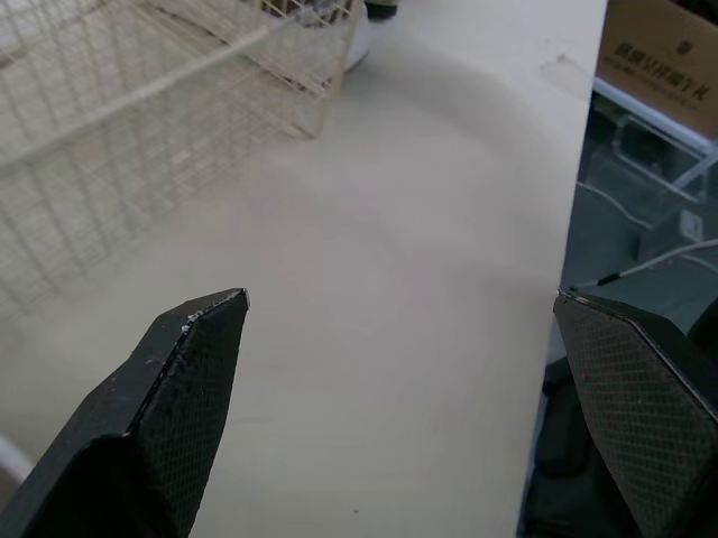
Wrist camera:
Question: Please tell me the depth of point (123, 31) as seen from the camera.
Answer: Approximately 31.0 centimeters

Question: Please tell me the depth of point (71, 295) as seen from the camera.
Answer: Approximately 22.0 centimeters

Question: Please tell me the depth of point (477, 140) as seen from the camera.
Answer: Approximately 35.8 centimeters

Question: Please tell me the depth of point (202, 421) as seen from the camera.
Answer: Approximately 7.4 centimeters

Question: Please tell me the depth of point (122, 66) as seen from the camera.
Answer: Approximately 30.0 centimeters

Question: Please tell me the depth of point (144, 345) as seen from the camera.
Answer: Approximately 6.9 centimeters

